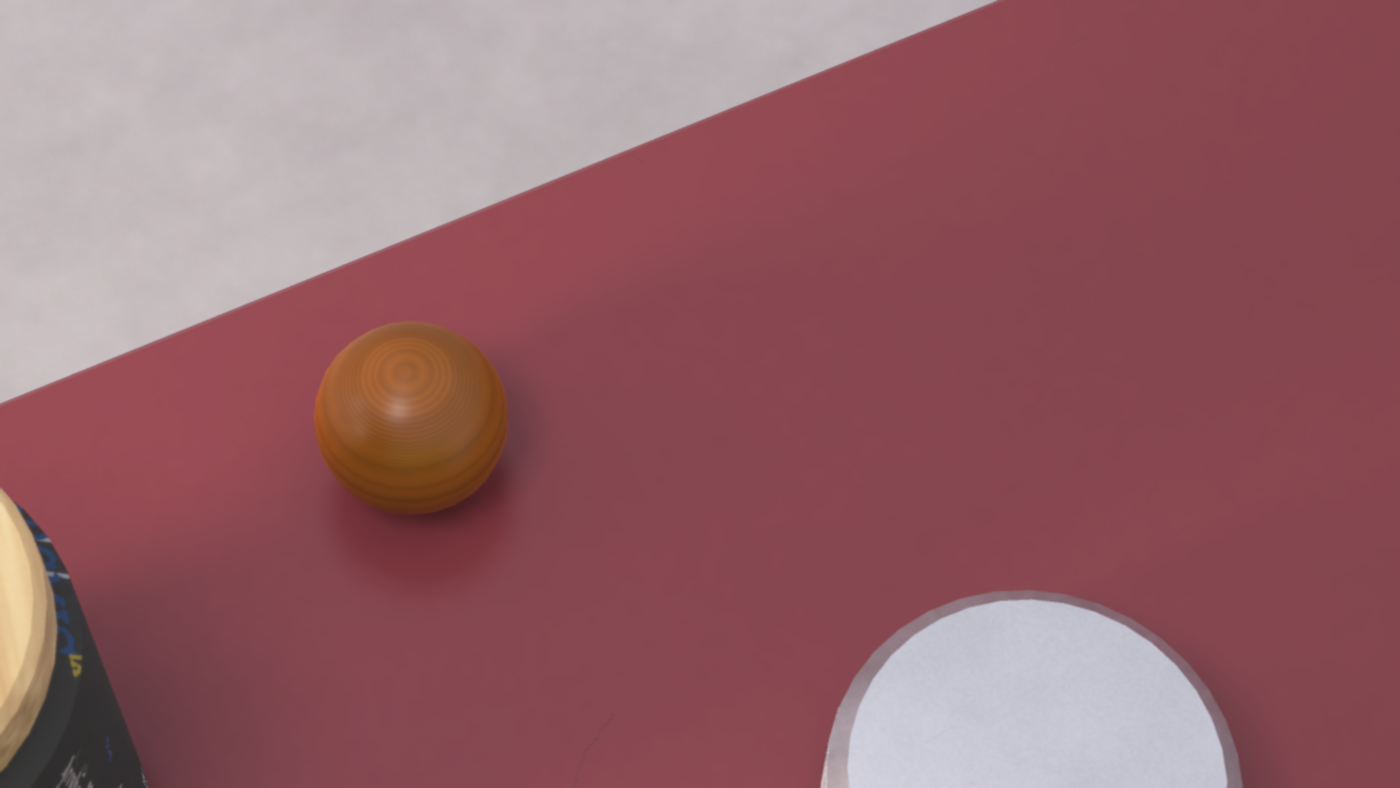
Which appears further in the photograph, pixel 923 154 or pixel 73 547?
pixel 923 154

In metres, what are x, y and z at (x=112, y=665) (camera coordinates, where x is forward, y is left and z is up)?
(0.636, 0.128, -0.059)

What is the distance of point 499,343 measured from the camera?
2.219 feet

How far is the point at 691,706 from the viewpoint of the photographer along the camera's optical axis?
0.635 metres

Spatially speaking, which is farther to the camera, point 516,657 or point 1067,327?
point 1067,327

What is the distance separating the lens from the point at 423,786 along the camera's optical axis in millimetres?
625

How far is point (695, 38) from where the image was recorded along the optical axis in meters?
1.575

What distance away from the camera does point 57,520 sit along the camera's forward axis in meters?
0.652

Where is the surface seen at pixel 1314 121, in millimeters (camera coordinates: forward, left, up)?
(712, -149, 66)

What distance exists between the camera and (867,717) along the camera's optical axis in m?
0.598

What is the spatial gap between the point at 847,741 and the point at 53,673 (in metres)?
0.164

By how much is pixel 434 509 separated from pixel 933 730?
0.398 ft

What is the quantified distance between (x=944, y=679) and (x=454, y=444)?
0.116 meters

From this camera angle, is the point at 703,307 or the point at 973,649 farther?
the point at 703,307

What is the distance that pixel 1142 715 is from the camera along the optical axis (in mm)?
600

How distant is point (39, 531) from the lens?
0.539 m

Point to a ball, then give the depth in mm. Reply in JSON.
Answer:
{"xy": [411, 418], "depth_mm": 621}

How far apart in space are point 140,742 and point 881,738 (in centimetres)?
16.0
